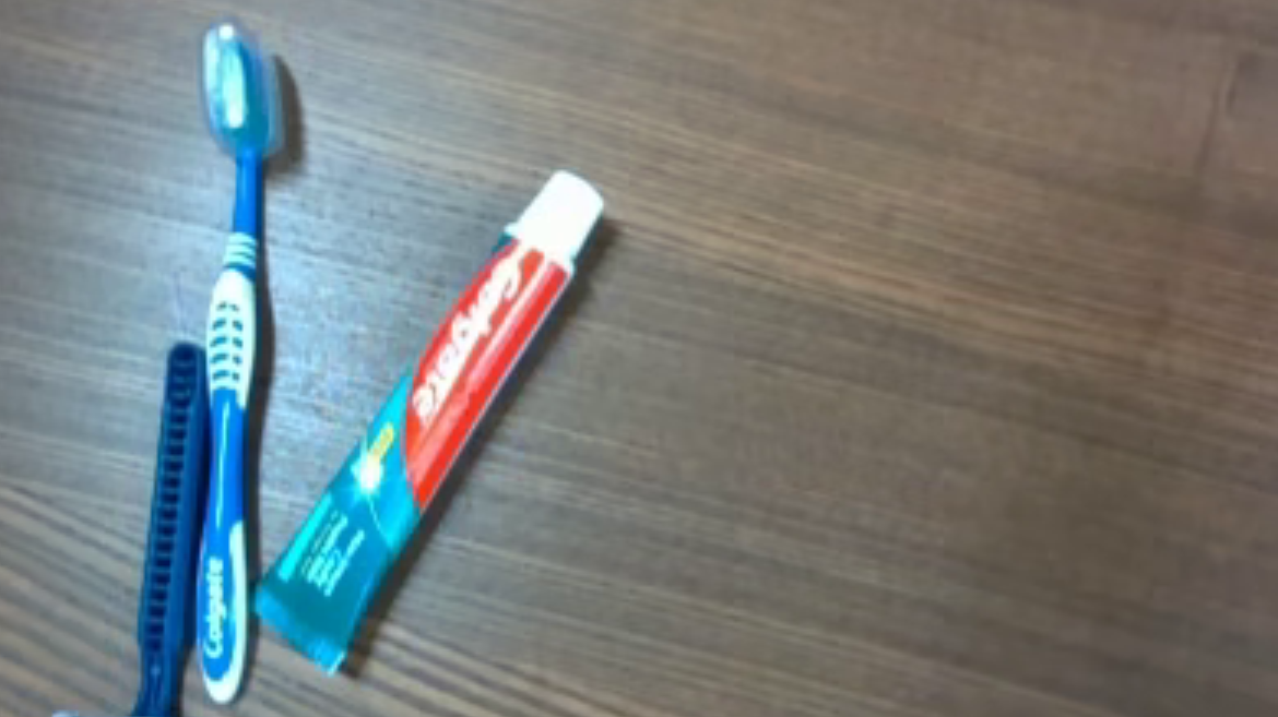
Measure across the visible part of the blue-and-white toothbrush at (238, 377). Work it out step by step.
Actual span ≈ 18.4 cm
Endpoints: (236, 692), (241, 27)
Span in the image = √((241 - 236)² + (692 - 27)²) = 665 px
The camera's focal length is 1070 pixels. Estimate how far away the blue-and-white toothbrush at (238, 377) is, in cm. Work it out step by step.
Distance = focal length · actual span / span in the image = 1070 · 18.4 / 665 = 29.6 cm
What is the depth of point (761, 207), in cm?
29.5
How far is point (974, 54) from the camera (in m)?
0.296
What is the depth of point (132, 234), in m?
0.315
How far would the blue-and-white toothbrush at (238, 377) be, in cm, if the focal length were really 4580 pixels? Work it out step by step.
Distance = focal length · actual span / span in the image = 4580 · 18.4 / 665 = 126.7 cm
